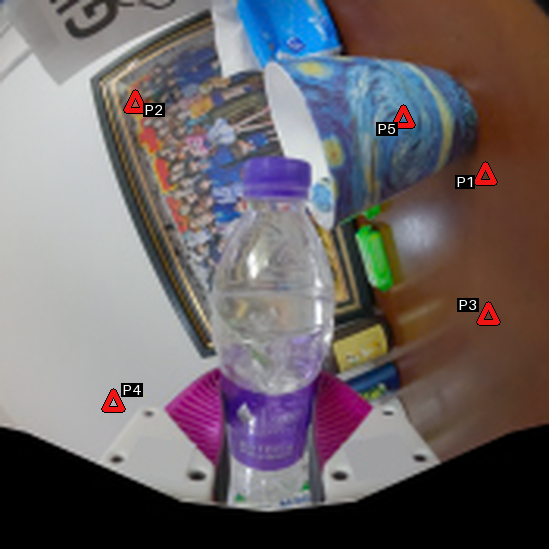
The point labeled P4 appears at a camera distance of 0.626 m.
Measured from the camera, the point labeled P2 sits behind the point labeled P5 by 0.267 m.
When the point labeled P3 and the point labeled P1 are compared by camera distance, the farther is the point labeled P3.
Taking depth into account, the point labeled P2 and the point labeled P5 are 0.463 m apart.
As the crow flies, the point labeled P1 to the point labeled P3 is 0.105 m.
